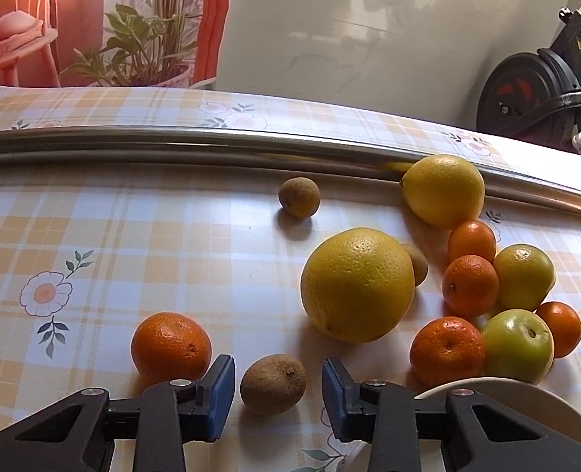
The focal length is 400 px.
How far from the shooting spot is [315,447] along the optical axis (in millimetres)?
161

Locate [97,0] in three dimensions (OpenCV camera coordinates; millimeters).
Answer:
(-397, -508, 666)

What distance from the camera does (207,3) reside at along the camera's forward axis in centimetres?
90.4

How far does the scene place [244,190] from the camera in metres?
0.280

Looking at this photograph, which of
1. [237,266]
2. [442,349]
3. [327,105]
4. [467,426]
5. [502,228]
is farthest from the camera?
[327,105]

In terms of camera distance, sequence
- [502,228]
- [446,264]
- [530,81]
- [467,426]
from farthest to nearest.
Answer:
[530,81], [502,228], [446,264], [467,426]

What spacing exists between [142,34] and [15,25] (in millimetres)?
327

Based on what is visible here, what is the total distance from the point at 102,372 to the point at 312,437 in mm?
103

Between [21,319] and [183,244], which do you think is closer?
[21,319]

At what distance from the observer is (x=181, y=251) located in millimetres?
229

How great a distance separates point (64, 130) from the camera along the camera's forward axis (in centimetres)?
25.4

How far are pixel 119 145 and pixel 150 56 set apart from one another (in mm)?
744

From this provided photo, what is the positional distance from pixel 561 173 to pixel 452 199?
33.1 cm

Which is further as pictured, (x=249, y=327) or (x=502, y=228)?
(x=502, y=228)

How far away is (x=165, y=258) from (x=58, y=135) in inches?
5.30

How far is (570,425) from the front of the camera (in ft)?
0.530

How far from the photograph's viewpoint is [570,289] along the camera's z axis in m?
0.279

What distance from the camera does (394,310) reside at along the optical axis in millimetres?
184

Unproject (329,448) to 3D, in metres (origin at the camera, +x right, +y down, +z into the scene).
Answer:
(0.018, 0.095, 0.162)

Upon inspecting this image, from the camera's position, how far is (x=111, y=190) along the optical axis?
256 millimetres

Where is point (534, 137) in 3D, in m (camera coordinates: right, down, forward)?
(0.776, -0.327, 1.079)

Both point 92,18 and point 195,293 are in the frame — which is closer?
point 195,293

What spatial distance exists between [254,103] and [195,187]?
15.9cm
